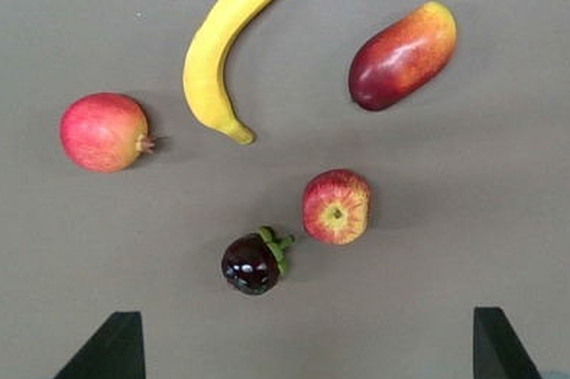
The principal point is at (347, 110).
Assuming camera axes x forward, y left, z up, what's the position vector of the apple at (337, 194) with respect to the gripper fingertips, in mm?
(363, -1, -17)
